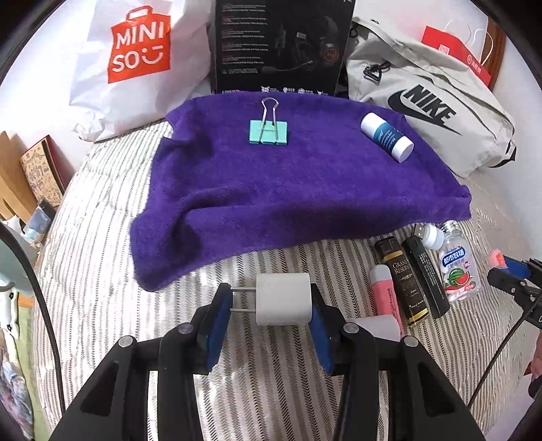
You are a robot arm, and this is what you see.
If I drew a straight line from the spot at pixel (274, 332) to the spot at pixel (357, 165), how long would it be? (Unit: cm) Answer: About 19.0 cm
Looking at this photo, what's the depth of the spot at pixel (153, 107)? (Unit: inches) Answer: About 8.4 in
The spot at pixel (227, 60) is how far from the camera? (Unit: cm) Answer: About 22.5 cm
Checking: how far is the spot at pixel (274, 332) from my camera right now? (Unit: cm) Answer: About 12.3 cm
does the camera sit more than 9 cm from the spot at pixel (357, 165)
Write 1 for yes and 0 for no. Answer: 1
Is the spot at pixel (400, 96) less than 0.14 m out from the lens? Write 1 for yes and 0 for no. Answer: 0
